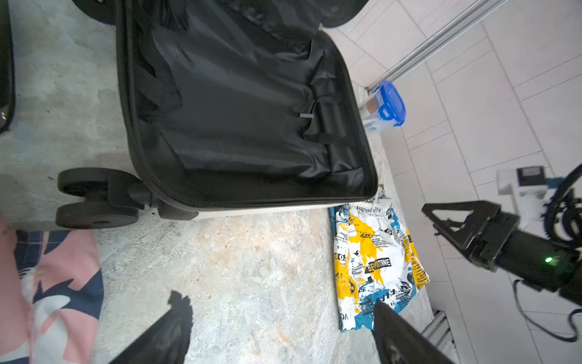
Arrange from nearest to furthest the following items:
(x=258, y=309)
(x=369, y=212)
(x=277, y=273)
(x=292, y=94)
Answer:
(x=258, y=309) → (x=277, y=273) → (x=292, y=94) → (x=369, y=212)

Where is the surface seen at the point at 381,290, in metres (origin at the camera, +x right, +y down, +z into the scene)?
(0.211, 0.200, 0.436)

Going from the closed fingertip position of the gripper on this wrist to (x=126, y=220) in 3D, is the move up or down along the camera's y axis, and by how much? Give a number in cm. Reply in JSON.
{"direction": "up", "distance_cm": 2.4}

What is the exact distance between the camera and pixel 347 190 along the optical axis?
358 mm

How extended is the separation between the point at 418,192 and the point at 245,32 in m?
0.661

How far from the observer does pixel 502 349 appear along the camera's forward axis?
0.511m

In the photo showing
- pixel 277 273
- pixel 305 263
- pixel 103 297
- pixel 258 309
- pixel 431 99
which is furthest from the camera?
pixel 431 99

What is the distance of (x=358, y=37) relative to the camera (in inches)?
22.21

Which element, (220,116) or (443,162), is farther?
(443,162)

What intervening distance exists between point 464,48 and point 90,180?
875 mm

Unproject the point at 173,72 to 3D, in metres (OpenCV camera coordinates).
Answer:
(-0.142, -0.144, 0.264)

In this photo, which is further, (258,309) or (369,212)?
(369,212)

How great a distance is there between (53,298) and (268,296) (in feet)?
0.712

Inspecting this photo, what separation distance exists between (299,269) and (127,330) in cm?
22.3

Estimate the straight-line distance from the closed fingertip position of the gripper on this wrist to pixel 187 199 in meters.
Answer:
0.106

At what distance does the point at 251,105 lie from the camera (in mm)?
326

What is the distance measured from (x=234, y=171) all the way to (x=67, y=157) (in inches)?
6.60

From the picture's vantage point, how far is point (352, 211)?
431mm

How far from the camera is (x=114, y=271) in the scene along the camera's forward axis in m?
0.203

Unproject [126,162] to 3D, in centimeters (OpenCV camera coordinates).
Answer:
(-18.0, -3.0, 23.4)

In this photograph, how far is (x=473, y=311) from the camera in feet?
1.809

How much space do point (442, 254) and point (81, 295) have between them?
78.5 cm

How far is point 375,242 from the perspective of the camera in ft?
1.539

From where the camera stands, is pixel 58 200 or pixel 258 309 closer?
pixel 58 200

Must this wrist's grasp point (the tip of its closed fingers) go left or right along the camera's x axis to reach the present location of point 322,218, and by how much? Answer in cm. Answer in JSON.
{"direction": "right", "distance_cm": 7.6}

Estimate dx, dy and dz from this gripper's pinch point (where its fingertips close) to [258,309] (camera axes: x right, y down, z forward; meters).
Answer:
(-0.032, 0.099, 0.182)

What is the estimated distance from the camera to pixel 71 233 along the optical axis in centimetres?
18.6
